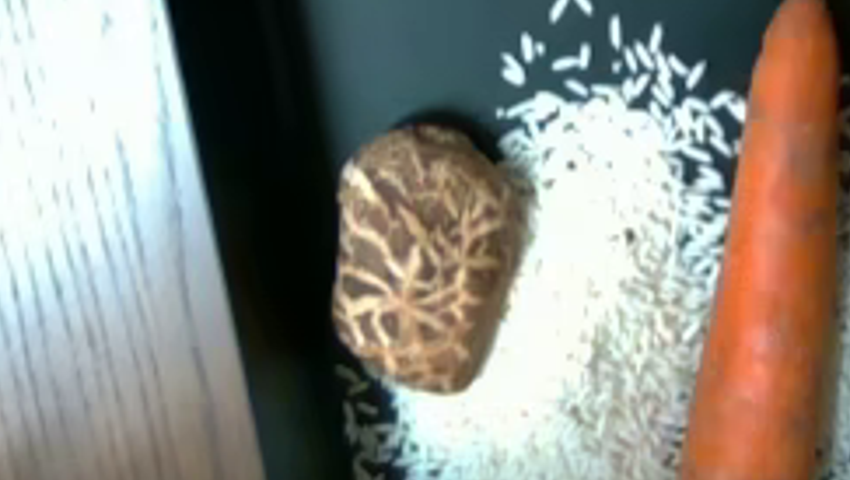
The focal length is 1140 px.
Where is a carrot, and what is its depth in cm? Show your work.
Pixel: (753, 411)
Edges: (722, 278), (832, 296)
Size in the image = sqrt((832 - 722)^2 + (296 - 278)^2) = 111 px
Physical size: about 2.4 cm
Depth = focal length * physical size / size in the image = 1140 * 2.4 / 111 = 24.6 cm
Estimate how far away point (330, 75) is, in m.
0.270
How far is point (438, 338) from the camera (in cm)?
25.7
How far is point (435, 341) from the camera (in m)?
0.257
